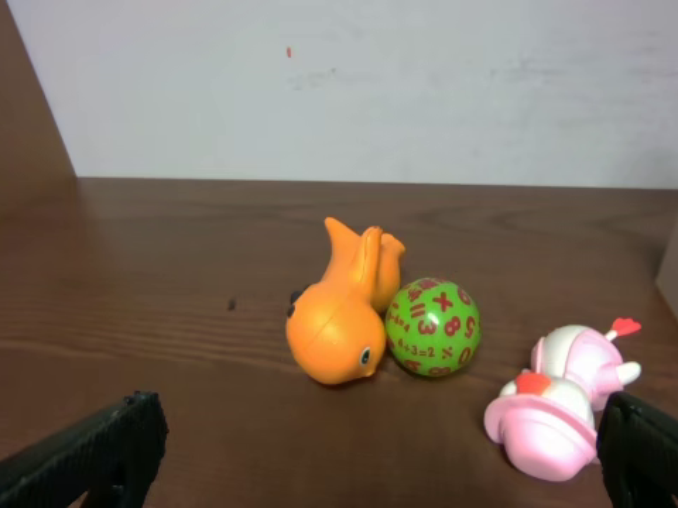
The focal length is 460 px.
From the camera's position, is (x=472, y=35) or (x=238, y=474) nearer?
(x=238, y=474)

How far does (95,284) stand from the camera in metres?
0.467

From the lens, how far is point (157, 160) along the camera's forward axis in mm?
703

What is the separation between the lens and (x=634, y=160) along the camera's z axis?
0.544 m

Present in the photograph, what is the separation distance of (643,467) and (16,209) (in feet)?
2.484

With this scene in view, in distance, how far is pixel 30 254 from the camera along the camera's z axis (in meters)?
0.531

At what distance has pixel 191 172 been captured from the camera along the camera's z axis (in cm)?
70.1

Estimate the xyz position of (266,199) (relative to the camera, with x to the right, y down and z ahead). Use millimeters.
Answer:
(-95, -72, 616)

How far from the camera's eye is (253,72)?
60.2 centimetres

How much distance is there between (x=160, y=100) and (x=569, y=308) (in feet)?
1.912

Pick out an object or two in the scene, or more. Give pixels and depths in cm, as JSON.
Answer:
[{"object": "green ball", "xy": [434, 328], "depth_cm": 29.1}, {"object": "orange plastic fish", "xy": [338, 318], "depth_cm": 29.9}]

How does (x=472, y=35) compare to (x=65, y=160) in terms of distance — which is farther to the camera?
(x=65, y=160)

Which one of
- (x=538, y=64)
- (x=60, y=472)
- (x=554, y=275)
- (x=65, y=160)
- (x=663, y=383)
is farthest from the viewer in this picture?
(x=65, y=160)

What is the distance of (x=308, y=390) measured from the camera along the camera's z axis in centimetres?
32.5

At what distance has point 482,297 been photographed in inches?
15.75

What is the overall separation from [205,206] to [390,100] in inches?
10.83

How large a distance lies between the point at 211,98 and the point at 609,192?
53.9cm

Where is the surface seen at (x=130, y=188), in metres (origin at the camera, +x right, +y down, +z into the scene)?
(-0.300, -0.095, 0.687)
